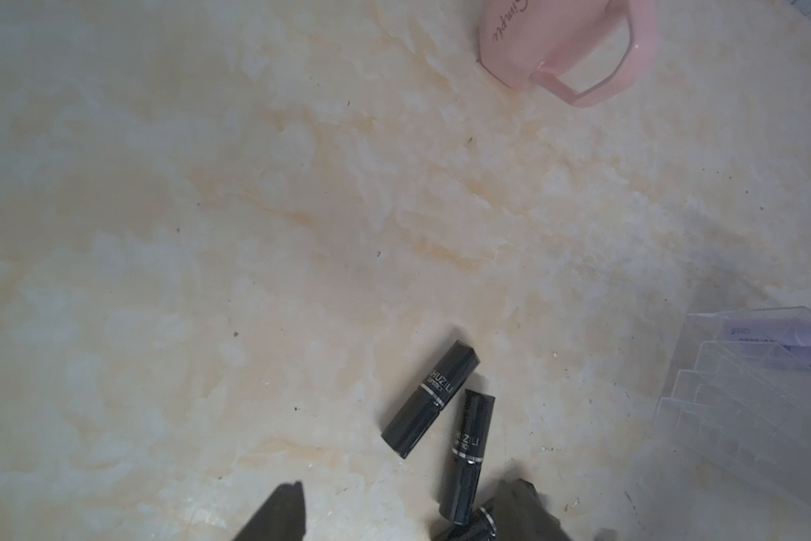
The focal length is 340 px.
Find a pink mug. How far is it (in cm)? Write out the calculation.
Position in the image: (549, 17)
Opposite edges: (479, 41), (658, 41)
Apparent size = 658 − 479 = 179 px
Physical size ≈ 10.2 cm
Depth = focal length × physical size / apparent size = 340 × 10.2 / 179 = 19.4 cm
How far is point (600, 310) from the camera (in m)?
0.262
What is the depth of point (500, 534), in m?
0.089
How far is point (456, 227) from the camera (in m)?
0.233
